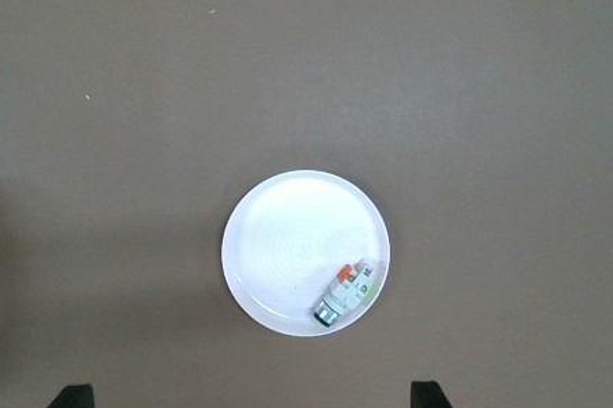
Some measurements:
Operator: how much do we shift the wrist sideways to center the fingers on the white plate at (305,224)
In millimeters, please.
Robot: 34 to the right
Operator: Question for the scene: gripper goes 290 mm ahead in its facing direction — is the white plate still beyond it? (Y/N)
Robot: Y
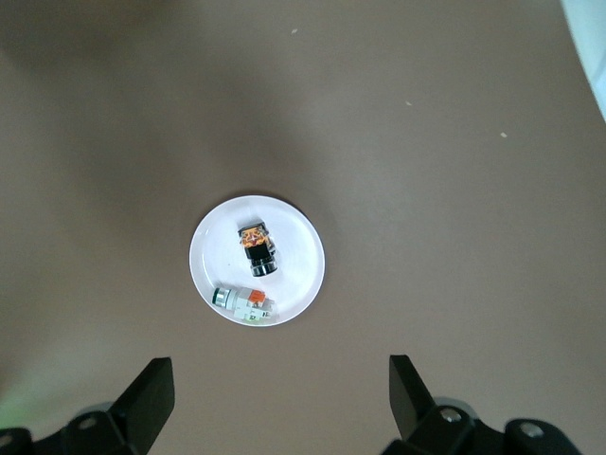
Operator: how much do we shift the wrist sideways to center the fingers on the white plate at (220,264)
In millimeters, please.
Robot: 105 to the left
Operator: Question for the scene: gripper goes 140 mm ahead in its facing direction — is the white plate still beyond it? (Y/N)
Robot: Y
